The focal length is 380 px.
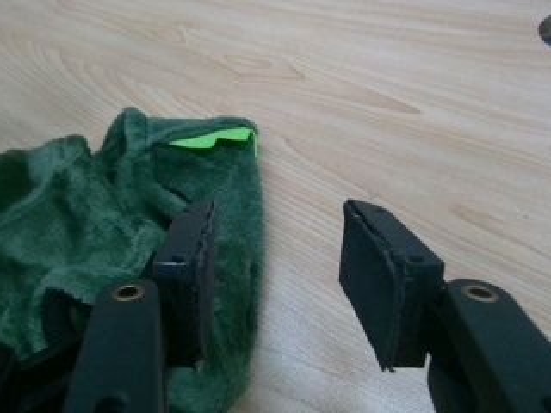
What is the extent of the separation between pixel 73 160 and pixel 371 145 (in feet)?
0.503

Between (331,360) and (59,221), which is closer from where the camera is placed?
(331,360)

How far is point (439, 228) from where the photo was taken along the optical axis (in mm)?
171

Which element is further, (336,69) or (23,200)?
(336,69)

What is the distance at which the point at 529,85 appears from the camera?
215 millimetres

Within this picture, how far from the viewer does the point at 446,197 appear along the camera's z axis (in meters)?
0.179

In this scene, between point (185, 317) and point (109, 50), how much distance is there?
0.868ft

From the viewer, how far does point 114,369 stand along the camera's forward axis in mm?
50

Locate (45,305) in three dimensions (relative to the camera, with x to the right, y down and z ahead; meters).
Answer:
(-0.087, 0.038, 0.135)

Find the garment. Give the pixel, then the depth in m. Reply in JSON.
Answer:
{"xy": [54, 224], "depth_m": 0.163}

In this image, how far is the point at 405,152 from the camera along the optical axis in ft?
0.642

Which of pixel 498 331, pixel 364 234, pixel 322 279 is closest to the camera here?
pixel 498 331

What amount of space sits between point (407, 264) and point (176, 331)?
0.152 ft

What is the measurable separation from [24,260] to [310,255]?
0.124 metres

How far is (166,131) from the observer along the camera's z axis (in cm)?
18.4

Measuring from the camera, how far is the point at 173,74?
0.811ft

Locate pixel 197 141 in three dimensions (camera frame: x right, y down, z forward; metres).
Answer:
(-0.037, -0.031, 0.176)

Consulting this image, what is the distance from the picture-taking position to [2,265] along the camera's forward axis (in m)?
0.146
